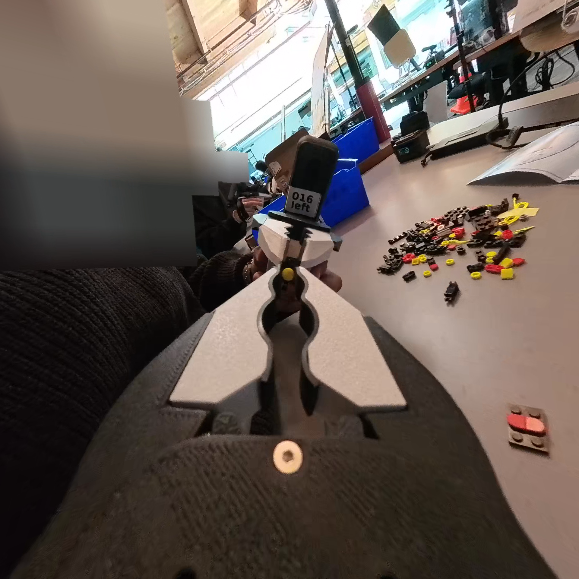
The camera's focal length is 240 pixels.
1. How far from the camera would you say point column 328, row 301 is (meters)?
0.102 meters
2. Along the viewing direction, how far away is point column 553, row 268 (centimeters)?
20.8 centimeters
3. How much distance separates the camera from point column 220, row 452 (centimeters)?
5.1 centimeters
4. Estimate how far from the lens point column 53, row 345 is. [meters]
0.145 meters
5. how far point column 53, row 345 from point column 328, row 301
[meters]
0.165 meters
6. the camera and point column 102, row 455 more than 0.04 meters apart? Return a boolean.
true
